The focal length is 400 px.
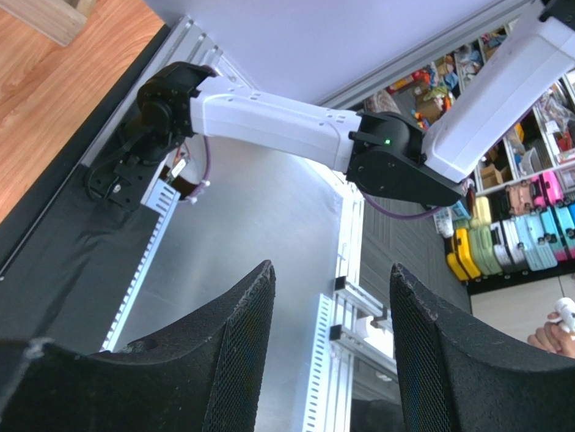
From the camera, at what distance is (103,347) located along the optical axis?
1.508 feet

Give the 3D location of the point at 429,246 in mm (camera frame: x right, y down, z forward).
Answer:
(1334, 289, 3578)

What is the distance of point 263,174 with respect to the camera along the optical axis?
76.6 cm

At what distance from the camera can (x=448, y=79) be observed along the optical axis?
5056 millimetres

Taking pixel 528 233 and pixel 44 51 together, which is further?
pixel 528 233

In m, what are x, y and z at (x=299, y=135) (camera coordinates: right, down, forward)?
(0.014, -0.089, 0.444)

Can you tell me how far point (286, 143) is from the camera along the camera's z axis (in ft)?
1.49

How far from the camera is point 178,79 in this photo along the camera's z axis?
46.2 centimetres

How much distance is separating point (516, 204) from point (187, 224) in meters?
3.94

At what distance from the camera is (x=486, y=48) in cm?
505.8

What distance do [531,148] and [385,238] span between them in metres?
2.34

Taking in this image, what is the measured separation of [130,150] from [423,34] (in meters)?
0.52

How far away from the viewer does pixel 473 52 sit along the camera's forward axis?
514.7 cm

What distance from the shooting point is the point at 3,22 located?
0.50 meters

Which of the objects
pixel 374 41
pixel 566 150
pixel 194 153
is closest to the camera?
pixel 194 153

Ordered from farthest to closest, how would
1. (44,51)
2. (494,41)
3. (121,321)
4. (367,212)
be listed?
(494,41) > (367,212) > (44,51) > (121,321)

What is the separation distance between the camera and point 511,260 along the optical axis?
11.642 feet

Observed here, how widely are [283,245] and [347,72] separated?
1.163 ft

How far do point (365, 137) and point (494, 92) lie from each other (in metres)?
0.13

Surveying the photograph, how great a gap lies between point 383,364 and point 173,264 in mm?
520

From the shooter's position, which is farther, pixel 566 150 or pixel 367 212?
pixel 566 150

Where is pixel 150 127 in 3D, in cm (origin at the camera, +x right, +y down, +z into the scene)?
(-16.0, -10.4, 48.9)

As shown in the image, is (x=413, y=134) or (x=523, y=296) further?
(x=523, y=296)
